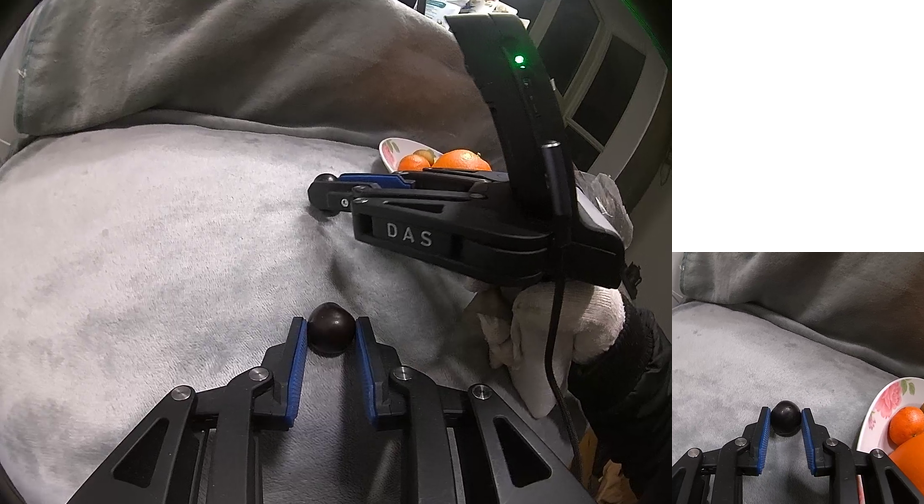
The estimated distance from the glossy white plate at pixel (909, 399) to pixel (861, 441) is nine centimetres.
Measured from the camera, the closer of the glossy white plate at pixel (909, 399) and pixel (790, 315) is the glossy white plate at pixel (909, 399).
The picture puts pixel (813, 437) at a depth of nine centimetres.
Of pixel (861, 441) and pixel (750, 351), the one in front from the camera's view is pixel (861, 441).
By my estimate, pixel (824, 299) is eighteen centimetres from the camera.
